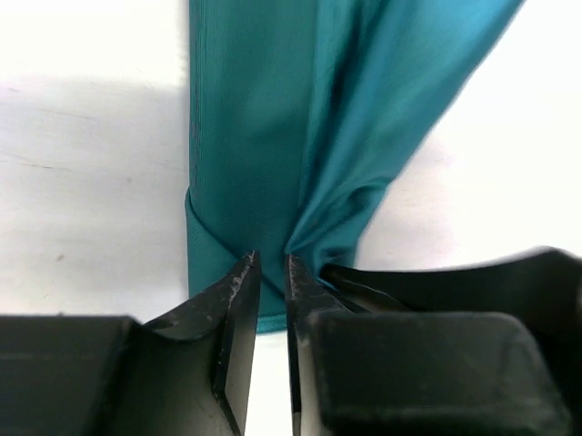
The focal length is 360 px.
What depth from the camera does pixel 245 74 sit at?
0.155 meters

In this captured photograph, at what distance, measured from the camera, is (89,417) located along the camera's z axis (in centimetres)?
3.0

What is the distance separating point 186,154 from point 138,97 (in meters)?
0.031

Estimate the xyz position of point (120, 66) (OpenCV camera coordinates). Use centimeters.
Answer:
(-6.7, -6.4, 14.6)

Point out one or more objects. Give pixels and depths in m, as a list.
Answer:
- plain teal soft-cloth napkin (264, 136): 0.163 m

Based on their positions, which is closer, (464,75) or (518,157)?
(464,75)

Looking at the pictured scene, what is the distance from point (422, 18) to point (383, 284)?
0.407ft

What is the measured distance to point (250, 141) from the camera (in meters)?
0.162

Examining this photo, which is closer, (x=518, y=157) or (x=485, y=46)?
(x=485, y=46)

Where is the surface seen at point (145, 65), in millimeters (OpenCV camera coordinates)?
(-58, -65, 148)

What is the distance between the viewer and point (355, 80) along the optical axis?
16.1 centimetres

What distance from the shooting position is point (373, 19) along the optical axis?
0.158 metres

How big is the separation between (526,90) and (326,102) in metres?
0.130

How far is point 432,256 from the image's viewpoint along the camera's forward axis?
218 mm

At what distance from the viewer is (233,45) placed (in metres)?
0.151

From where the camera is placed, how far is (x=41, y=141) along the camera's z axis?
0.145 m

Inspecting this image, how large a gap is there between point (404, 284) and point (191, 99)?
11.6 centimetres
